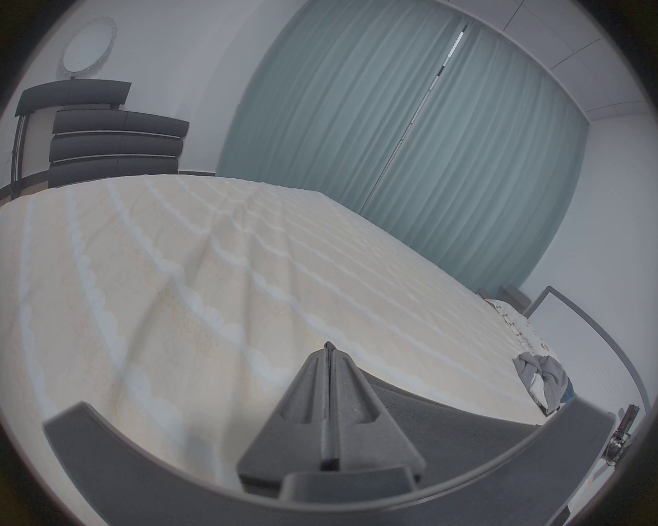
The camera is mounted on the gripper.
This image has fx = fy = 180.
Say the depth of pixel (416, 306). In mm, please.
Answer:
Close to 355 mm.
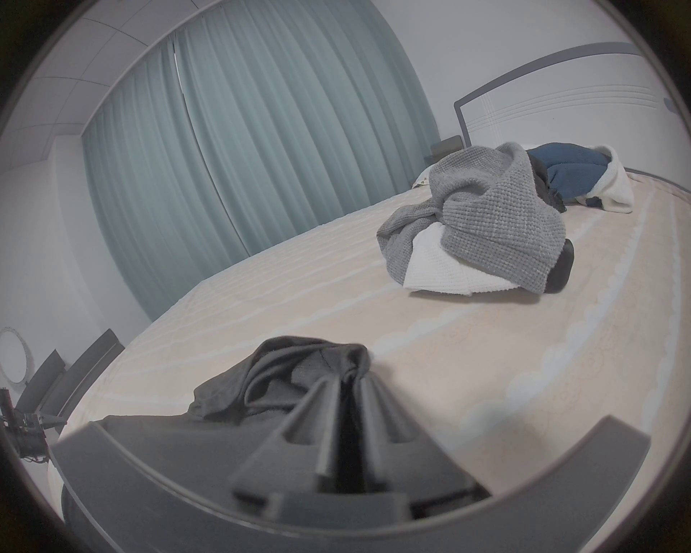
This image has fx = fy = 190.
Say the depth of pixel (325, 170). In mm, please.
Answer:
Close to 1165 mm.
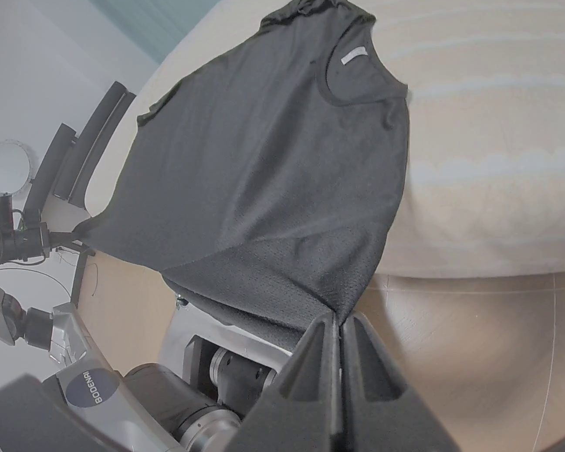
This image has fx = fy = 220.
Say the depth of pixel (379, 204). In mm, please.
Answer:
Close to 135 mm.
